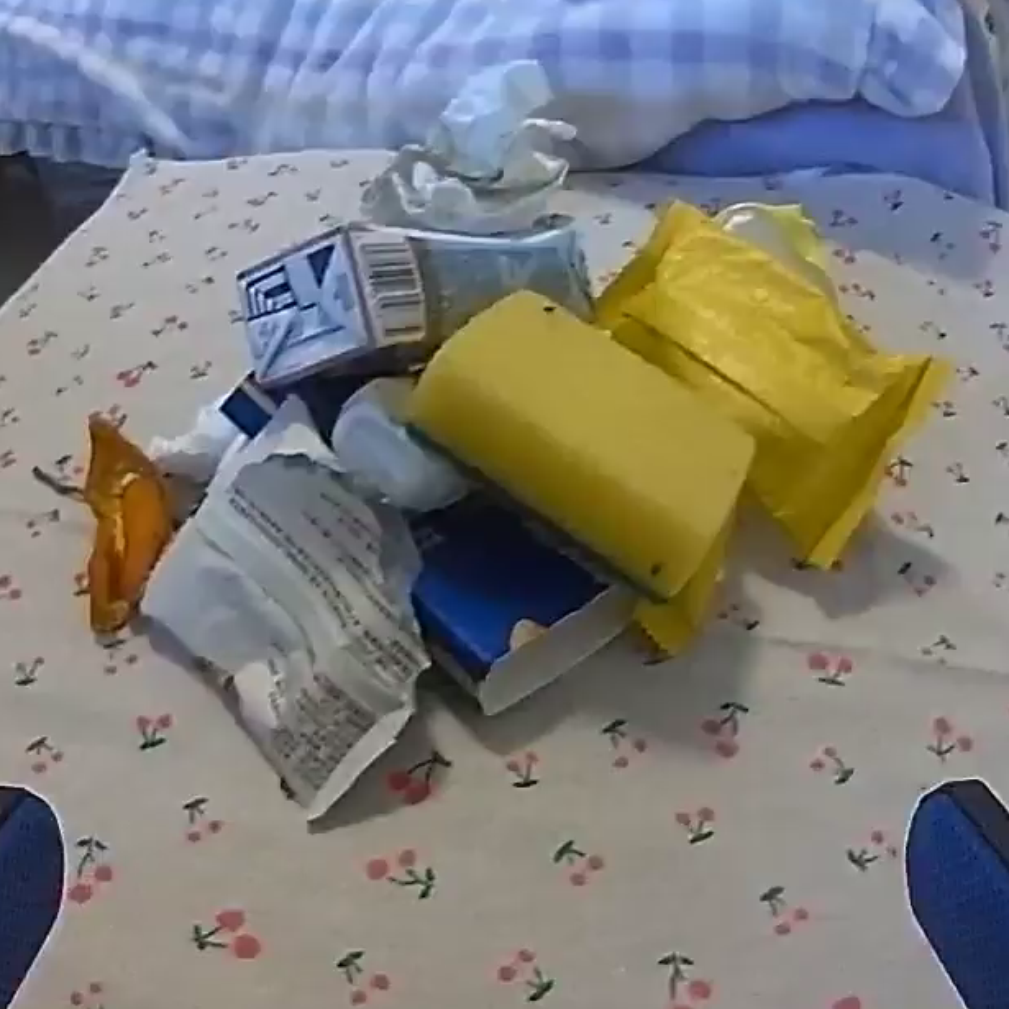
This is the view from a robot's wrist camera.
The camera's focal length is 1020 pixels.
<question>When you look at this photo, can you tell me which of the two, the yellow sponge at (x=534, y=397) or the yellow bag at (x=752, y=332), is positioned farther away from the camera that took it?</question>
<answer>the yellow bag</answer>
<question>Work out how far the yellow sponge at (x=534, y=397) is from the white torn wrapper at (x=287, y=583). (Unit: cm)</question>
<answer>8.2 cm</answer>
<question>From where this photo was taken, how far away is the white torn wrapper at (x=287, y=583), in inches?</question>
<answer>10.6 in</answer>
